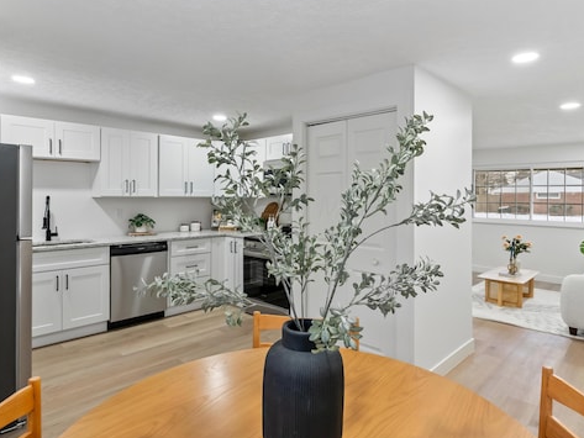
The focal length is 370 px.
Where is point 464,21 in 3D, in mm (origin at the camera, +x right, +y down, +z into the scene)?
(955, -1093, 2002)

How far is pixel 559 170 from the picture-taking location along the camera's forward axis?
6.40 meters

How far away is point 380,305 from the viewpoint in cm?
84

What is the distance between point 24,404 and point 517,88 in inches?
150

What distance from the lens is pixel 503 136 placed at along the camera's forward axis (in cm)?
556

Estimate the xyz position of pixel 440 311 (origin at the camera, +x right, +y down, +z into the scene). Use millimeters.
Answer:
(1189, 738, 2999)

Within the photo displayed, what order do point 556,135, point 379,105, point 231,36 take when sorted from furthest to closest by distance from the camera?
1. point 556,135
2. point 379,105
3. point 231,36

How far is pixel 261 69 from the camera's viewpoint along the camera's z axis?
112 inches

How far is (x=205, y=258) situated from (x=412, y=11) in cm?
374

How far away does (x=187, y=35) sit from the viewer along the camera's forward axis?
225 centimetres

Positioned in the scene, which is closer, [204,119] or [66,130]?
[66,130]

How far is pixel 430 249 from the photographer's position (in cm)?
281

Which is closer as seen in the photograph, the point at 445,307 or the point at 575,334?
the point at 445,307

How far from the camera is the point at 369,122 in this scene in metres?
2.92

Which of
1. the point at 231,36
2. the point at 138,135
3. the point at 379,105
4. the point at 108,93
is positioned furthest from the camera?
the point at 138,135

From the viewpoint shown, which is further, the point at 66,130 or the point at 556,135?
the point at 556,135

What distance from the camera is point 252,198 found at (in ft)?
3.23

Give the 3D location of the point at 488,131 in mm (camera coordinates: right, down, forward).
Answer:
(2767, -1241, 5158)

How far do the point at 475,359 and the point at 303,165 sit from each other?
2.33 meters

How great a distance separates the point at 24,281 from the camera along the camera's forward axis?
7.81 feet

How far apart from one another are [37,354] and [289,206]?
142 inches

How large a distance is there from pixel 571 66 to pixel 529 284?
3.59m

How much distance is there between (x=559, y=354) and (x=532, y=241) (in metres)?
3.71
